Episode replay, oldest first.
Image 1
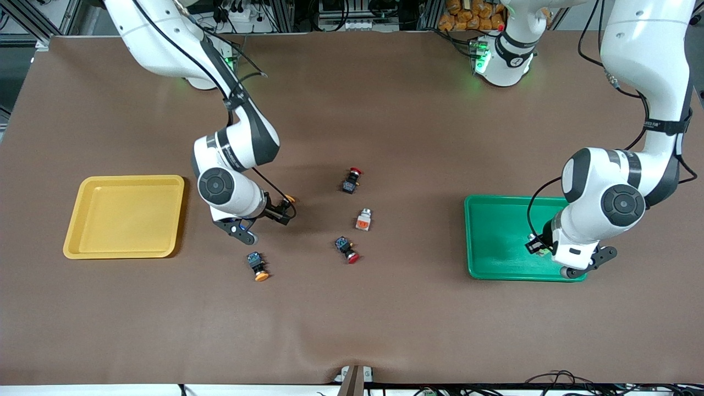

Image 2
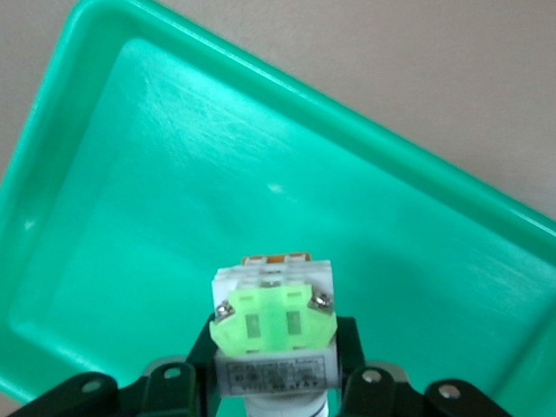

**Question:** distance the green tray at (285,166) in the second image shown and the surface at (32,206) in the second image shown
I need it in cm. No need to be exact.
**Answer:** My estimate is 15 cm.

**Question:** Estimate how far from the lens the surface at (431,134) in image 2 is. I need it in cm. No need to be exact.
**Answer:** That's 24 cm.

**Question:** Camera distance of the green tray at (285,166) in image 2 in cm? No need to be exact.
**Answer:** Estimated at 25 cm.

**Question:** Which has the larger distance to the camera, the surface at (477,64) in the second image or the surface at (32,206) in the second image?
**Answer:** It's the surface at (32,206) in the second image.

